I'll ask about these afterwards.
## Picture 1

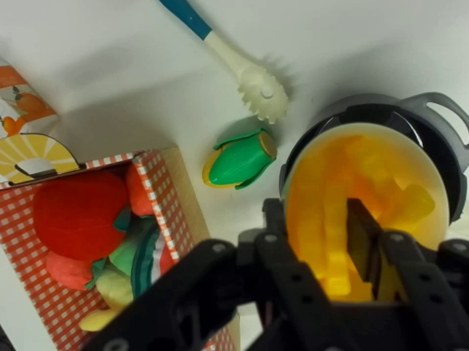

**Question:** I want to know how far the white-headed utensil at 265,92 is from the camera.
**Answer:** About 12.3 inches.

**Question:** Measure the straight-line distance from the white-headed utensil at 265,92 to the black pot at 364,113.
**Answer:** About 4.2 inches.

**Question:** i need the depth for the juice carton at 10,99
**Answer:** About 14.2 inches.

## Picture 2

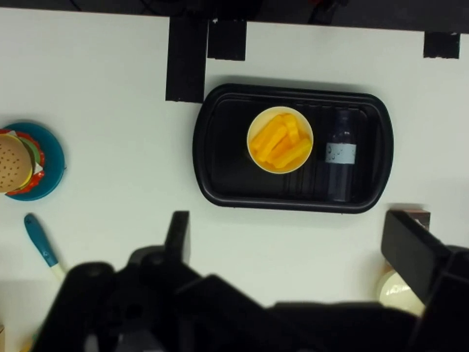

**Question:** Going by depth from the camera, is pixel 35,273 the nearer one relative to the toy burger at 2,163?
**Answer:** No.

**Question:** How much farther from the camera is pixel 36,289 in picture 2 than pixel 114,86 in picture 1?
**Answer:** 4.2 inches.

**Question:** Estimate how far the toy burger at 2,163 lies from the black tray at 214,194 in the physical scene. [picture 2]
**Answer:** About 9.8 inches.

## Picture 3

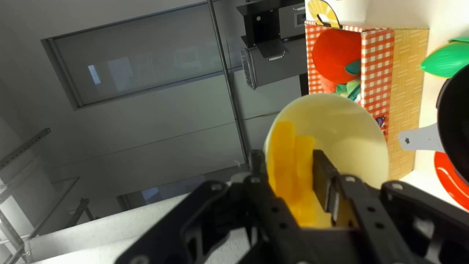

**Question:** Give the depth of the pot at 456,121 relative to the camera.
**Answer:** About 9.9 inches.

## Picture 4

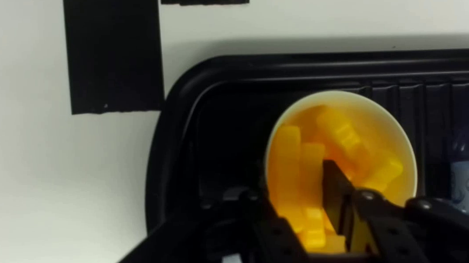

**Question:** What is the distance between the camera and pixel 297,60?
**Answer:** About 6.4 inches.

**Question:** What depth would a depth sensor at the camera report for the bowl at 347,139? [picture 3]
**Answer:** About 7.4 inches.

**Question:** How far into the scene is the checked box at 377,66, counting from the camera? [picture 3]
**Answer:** About 13.2 inches.

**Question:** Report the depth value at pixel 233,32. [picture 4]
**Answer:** About 7.3 inches.

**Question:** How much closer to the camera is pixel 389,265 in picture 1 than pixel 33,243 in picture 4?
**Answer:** 2.5 inches.

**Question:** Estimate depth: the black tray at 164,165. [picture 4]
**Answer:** About 6.1 inches.

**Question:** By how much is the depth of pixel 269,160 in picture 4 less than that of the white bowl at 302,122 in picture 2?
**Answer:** 11.5 inches.

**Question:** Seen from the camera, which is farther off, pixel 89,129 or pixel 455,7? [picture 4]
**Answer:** Pixel 455,7.

